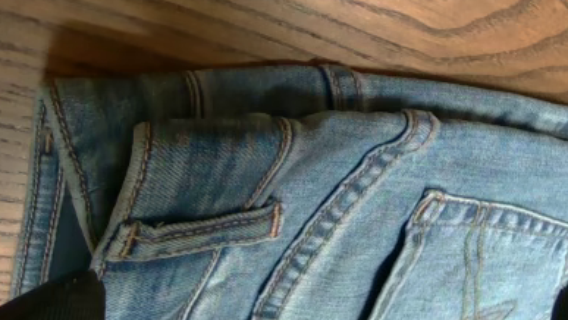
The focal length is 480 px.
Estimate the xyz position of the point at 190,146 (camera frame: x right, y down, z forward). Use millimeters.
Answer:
(-23, -4, 121)

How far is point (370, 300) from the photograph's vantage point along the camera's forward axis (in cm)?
19.4

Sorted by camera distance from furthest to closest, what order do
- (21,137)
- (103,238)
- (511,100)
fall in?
(511,100) → (21,137) → (103,238)

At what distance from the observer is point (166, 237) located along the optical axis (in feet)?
0.424

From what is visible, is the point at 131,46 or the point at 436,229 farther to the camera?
the point at 436,229

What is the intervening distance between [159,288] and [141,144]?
45 millimetres

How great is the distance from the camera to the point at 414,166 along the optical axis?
0.161m

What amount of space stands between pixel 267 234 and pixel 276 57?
55 millimetres

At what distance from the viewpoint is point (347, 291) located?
18.4 centimetres

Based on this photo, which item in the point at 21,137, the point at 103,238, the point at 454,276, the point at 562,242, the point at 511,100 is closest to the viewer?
the point at 103,238

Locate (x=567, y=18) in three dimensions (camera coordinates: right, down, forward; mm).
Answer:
(108, -54, 168)

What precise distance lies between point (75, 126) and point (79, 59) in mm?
27

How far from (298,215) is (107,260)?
0.055m

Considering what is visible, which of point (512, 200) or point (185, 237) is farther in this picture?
point (512, 200)

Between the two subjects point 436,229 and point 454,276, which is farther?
point 454,276

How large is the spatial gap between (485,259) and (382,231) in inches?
2.58

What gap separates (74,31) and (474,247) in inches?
6.68

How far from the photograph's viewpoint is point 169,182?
12.3 centimetres

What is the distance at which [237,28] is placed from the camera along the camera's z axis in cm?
14.4

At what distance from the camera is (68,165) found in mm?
123

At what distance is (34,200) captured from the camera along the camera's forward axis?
0.153 m

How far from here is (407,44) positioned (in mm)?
159

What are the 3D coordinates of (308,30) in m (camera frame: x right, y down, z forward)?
(0.008, -0.041, 0.149)
